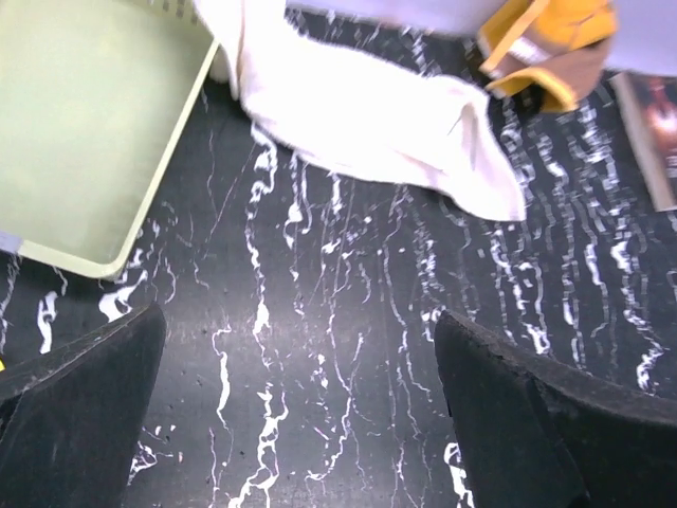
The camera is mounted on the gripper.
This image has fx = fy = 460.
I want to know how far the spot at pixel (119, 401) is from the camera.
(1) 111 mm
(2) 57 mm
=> (1)
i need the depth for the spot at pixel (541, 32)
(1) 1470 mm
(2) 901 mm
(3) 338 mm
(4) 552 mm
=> (4)
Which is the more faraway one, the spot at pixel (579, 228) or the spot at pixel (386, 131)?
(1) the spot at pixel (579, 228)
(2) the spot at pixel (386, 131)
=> (1)
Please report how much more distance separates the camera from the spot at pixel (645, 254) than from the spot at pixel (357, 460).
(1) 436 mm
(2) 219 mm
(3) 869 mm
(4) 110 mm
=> (2)
